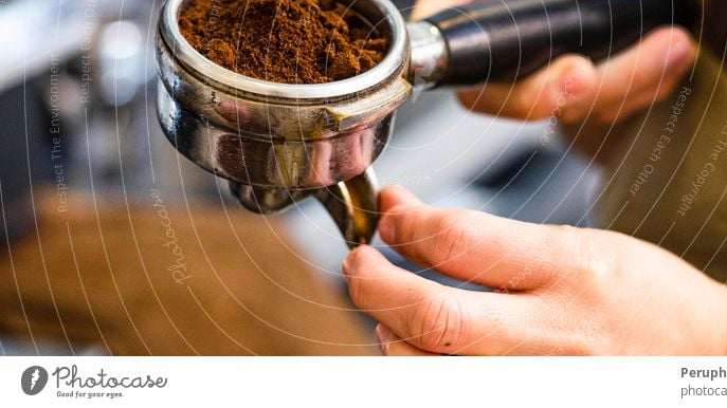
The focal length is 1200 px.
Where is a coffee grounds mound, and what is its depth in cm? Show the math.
Position in the image: (280, 32)
Edge pixels: (179, 17), (386, 49)
Span in the image = √((386 - 179)² + (49 - 17)²) = 209 px
Real span ≈ 5.8 cm
Distance = focal length · real span / span in the image = 1200 · 5.8 / 209 = 33.3 cm
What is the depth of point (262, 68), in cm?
32.4
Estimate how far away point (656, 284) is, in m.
0.409
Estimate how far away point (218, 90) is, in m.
0.314
